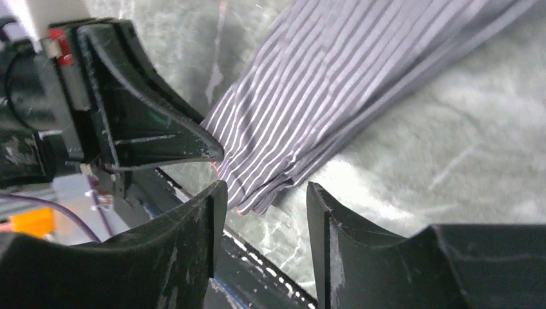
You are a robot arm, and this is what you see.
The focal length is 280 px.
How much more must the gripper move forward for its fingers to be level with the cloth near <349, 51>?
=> 2.7 inches ahead.
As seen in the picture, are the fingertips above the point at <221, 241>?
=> Yes.
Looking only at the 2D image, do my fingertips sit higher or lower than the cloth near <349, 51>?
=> In the 2D image, the fingertips appear lower than the cloth near <349, 51>.
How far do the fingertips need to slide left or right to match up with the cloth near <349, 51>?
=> Roughly 1.9 inches right.
